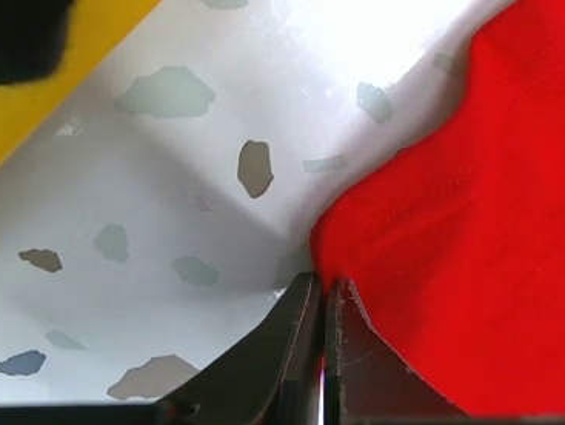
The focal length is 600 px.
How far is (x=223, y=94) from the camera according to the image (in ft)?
0.44

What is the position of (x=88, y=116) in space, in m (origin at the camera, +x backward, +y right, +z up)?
(-0.131, -0.040, 0.020)

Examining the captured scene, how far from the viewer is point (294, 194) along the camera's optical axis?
14.5cm

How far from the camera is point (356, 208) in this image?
0.482 feet

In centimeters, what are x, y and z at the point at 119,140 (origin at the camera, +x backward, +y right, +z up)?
(-13.4, -3.5, 1.6)

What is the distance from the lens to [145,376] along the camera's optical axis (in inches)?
6.16

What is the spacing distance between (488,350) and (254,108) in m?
0.10

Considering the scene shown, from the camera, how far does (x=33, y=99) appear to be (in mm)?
68

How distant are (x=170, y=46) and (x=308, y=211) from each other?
0.05 m

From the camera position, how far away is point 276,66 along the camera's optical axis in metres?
0.13

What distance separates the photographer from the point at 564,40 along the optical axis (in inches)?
5.45

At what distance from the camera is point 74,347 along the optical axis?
0.493 ft

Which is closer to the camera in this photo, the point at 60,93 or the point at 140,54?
the point at 60,93

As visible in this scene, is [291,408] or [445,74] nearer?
[291,408]

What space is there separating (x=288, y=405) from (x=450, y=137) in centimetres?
8.8

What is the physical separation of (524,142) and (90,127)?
0.341ft

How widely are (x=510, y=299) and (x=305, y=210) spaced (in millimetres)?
68

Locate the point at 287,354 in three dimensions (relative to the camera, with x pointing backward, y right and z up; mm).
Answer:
(-96, 1, -22)

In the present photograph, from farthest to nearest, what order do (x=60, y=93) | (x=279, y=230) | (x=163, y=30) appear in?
1. (x=279, y=230)
2. (x=163, y=30)
3. (x=60, y=93)

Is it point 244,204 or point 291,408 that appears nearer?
point 291,408

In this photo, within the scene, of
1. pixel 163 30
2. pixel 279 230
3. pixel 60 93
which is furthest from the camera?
pixel 279 230

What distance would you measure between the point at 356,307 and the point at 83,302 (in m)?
0.07

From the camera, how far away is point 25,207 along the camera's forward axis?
13.6 cm
